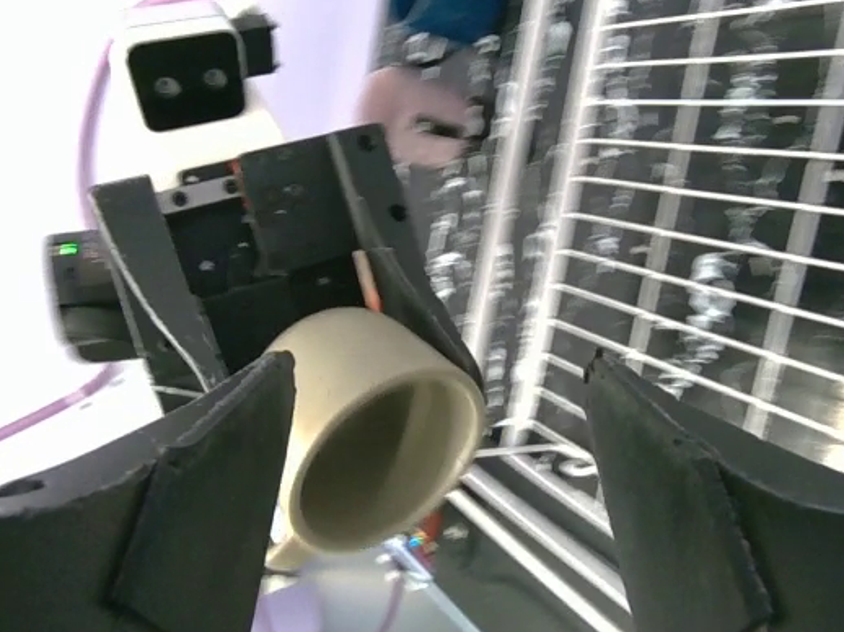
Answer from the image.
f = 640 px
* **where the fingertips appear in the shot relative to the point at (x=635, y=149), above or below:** below
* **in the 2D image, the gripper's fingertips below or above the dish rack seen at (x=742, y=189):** below
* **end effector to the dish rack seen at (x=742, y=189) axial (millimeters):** 220
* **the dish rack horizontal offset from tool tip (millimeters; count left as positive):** -191
